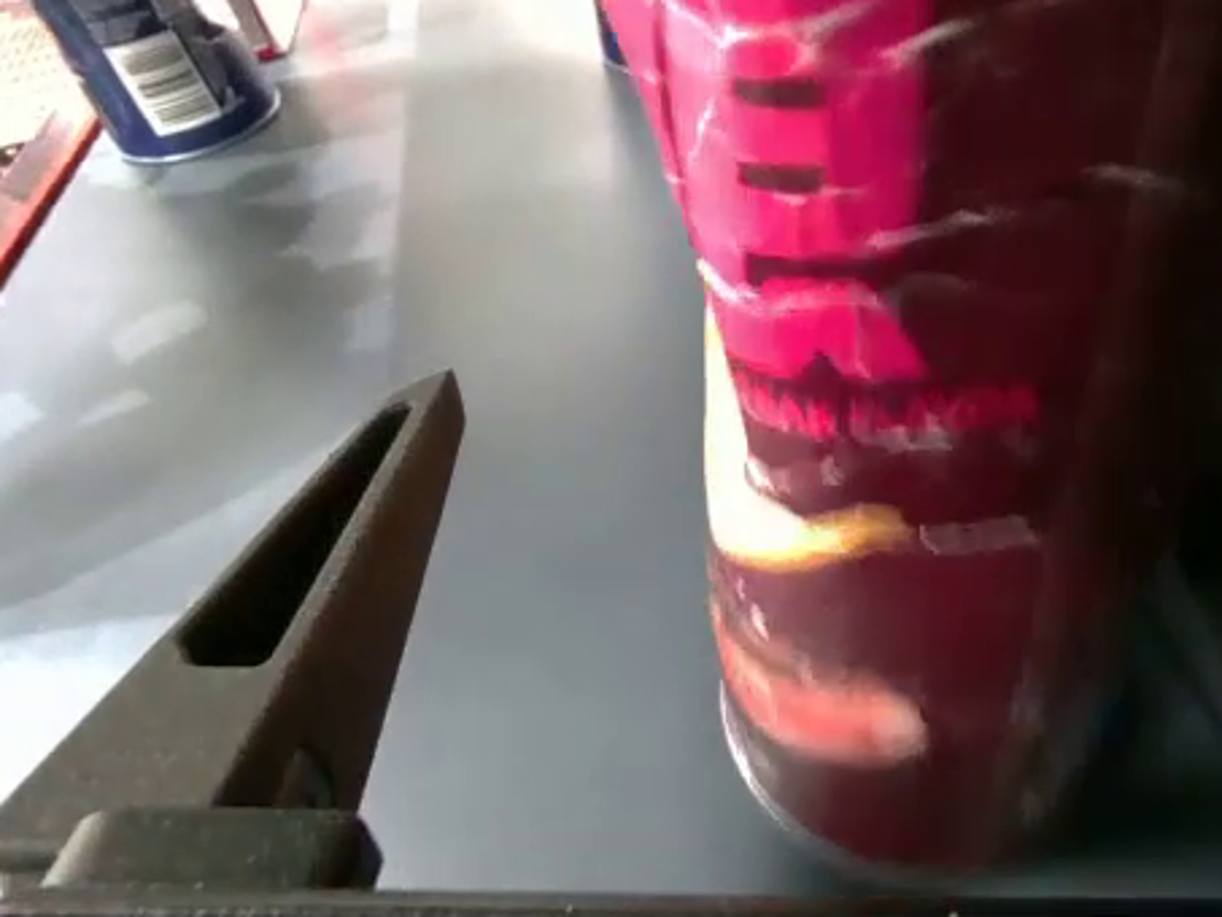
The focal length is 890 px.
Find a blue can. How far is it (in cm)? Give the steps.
Pixel: (182, 90)
Edge pixels: (75, 72), (191, 2)
Apparent span = √((191 - 75)² + (72 - 2)²) = 135 px
Physical span ≈ 4.9 cm
Distance = focal length × physical span / apparent span = 890 × 4.9 / 135 = 32.3 cm
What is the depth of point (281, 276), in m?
0.286
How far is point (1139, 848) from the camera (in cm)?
13.9
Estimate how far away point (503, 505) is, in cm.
21.1
